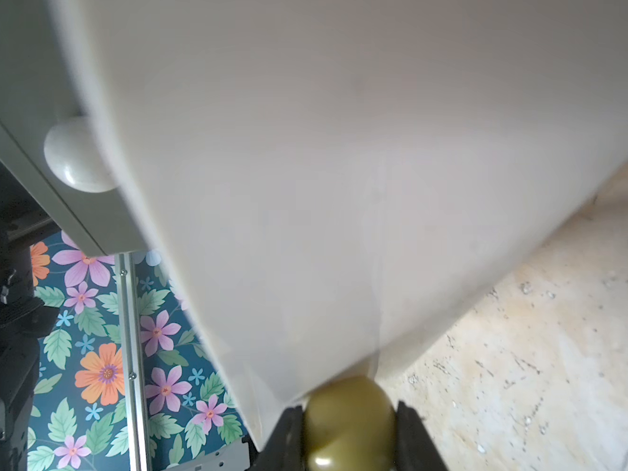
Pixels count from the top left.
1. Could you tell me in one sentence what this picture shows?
A close-up from a gripper's camera shows a large, smooth white surface above a speckled beige one, with a rounded white knob on a grey panel and a colourful floral pattern at the left.
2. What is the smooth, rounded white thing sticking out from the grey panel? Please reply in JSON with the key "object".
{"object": "knob"}
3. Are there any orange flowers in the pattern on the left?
Yes, there are.
4. How much jaw opening does the white knob seen at (74, 155) require?
That'd be about 22 mm.
5. The white knob seen at (74, 155) is how far from the camera?
Roughly 127 mm.
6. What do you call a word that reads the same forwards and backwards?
A palindrome
